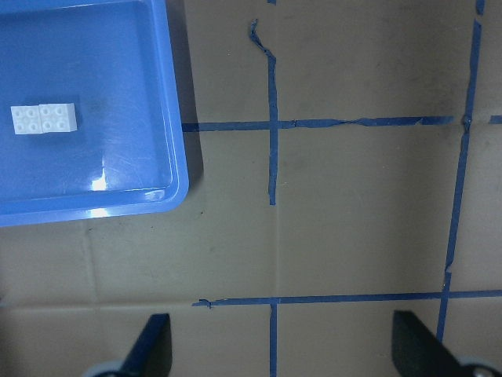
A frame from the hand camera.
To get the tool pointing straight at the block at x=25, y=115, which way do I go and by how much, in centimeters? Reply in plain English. Shift it 27.3 cm left and 11.2 cm up.
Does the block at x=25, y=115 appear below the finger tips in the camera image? No.
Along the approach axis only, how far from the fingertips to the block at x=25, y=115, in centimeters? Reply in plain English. Something like 26.9 cm.
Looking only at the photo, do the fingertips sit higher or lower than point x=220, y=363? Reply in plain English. The fingertips are higher in the photo.
